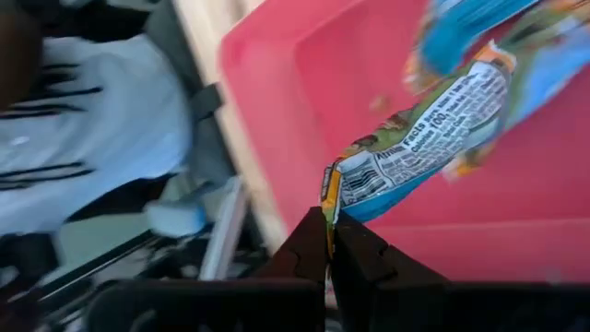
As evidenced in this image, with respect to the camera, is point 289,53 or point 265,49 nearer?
point 265,49

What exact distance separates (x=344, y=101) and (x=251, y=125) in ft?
0.247

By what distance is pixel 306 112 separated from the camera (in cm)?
25.2

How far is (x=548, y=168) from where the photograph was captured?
0.164 metres

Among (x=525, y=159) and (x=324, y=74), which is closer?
(x=525, y=159)

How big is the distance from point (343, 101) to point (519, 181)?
125 mm

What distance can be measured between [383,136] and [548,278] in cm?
13.6

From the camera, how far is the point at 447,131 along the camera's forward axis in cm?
10.3

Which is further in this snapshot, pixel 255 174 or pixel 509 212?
pixel 255 174

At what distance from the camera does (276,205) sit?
0.704 feet

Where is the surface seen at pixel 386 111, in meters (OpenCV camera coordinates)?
(0.064, -0.041, 0.211)

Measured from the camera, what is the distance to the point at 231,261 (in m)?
0.334

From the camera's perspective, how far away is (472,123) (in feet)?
0.343

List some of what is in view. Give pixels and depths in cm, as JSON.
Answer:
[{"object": "brownish granola bar", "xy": [419, 151], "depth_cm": 10.3}]

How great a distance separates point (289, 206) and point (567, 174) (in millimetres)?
166

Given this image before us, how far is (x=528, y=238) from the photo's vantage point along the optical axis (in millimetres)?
179

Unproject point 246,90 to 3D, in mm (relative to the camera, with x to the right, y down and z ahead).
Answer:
(-34, -53, 201)

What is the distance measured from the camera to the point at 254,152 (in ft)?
0.687
